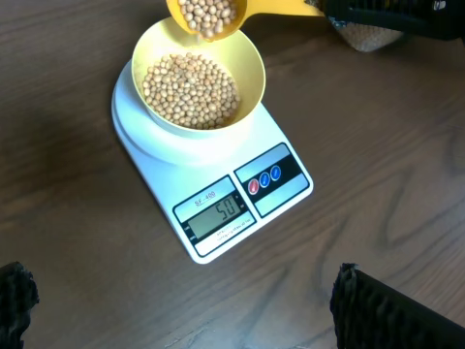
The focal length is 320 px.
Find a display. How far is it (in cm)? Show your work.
Position in the image: (224, 209)
Opposite edges: (193, 230), (235, 203)
Span in the image = √((235 - 193)² + (230 - 203)²) = 50 px
Real span ≈ 5.0 cm
Distance from the camera = focal length · real span / span in the image = 320 · 5.0 / 50 = 32.0 cm
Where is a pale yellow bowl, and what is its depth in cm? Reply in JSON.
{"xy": [166, 40], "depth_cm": 29.9}
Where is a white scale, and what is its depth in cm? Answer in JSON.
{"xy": [224, 187], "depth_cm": 31.2}
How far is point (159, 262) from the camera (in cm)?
30.5
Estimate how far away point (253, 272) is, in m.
0.313
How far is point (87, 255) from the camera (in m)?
0.298
